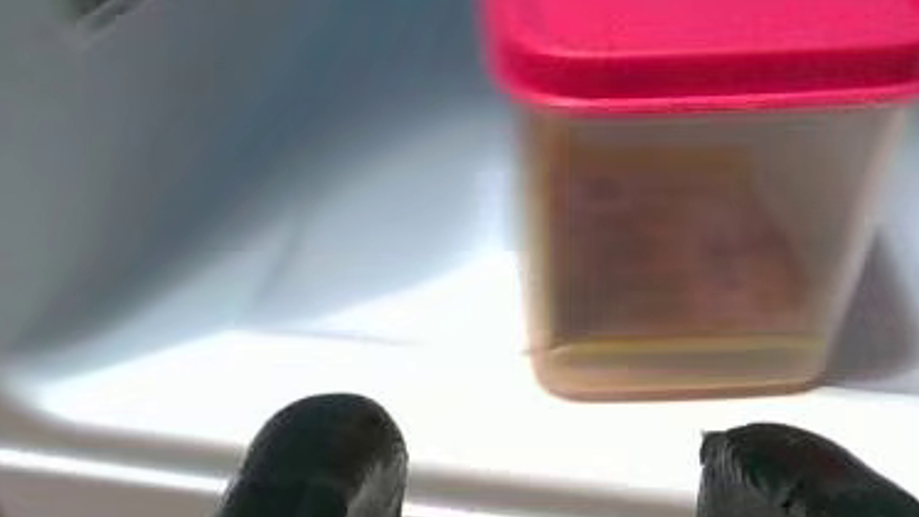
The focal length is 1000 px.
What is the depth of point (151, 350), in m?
0.174
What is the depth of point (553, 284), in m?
0.148
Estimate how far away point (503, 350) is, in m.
0.171
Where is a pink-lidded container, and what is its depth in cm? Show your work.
Pixel: (720, 30)
Endpoints: (523, 122), (904, 104)
Size in the image = sqrt((904 - 523)^2 + (122 - 104)^2) = 381 px
Actual size ≈ 4.8 cm
Distance = focal length * actual size / size in the image = 1000 * 4.8 / 381 = 12.6 cm
